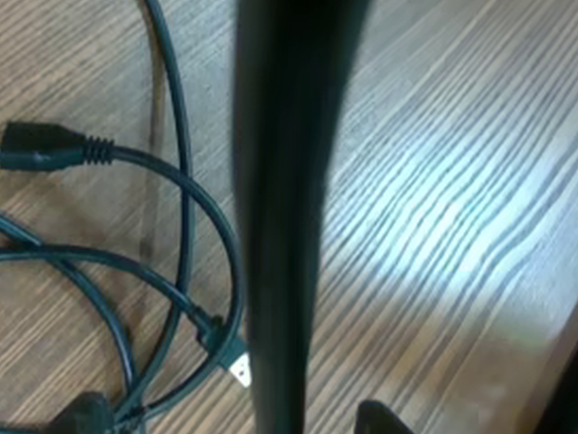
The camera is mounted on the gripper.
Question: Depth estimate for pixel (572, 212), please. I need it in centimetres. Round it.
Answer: approximately 49 cm

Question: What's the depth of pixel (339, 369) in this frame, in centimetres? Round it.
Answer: approximately 37 cm

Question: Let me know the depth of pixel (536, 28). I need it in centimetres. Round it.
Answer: approximately 47 cm

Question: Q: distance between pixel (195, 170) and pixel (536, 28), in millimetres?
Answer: approximately 281 mm

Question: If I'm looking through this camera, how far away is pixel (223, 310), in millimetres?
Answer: approximately 326 mm

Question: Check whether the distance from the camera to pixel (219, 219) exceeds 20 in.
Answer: no

